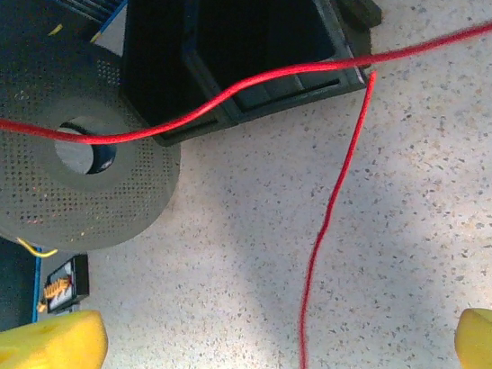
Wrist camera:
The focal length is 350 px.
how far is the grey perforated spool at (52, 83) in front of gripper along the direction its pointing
253 mm
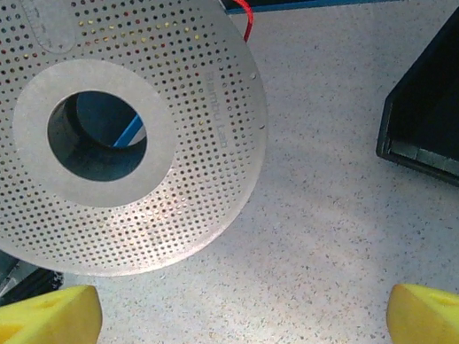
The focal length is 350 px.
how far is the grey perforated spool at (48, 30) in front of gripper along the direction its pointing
112 mm
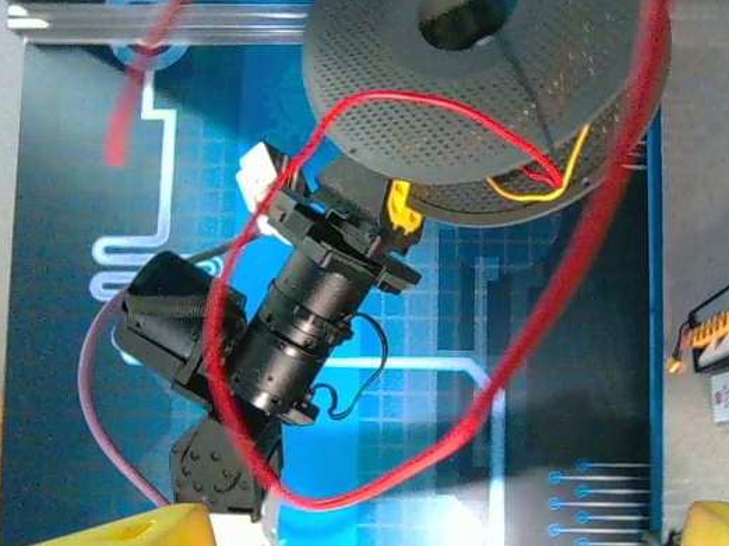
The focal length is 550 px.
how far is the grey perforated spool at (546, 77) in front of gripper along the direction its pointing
208 mm
